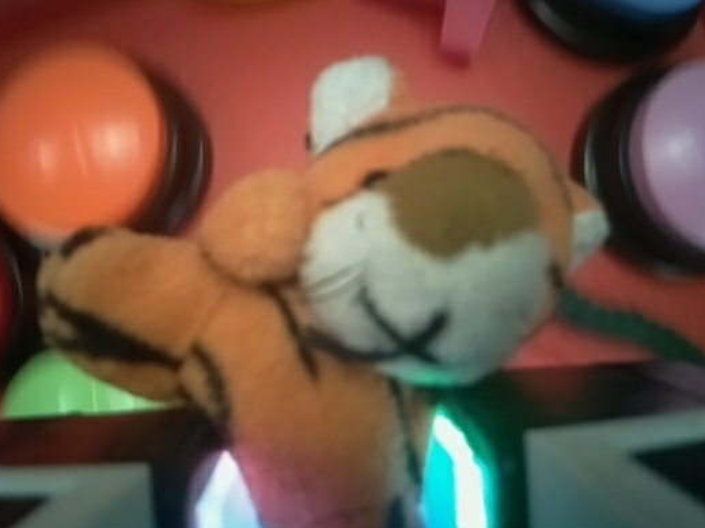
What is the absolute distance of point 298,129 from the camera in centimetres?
18.5

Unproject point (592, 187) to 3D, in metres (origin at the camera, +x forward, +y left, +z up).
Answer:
(0.170, -0.091, 0.029)

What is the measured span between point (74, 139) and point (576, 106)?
0.640ft

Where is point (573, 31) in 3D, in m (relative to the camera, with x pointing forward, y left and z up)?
(0.176, -0.088, 0.093)

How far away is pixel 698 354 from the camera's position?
172 millimetres

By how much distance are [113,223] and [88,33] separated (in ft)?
0.33

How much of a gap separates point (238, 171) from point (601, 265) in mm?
153

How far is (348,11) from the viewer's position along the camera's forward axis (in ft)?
0.62

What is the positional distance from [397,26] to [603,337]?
15.2cm

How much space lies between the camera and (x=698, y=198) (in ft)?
0.49

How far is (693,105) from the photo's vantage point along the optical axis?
0.15m

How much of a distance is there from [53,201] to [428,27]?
6.36 inches

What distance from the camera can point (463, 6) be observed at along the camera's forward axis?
161mm

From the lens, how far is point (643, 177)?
5.96 inches

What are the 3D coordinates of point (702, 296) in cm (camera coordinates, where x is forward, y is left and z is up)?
(18.1, -14.6, -1.3)

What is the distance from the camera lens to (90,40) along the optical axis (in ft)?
0.62

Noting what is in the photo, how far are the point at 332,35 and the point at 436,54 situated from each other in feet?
0.15

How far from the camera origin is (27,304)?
0.16 metres
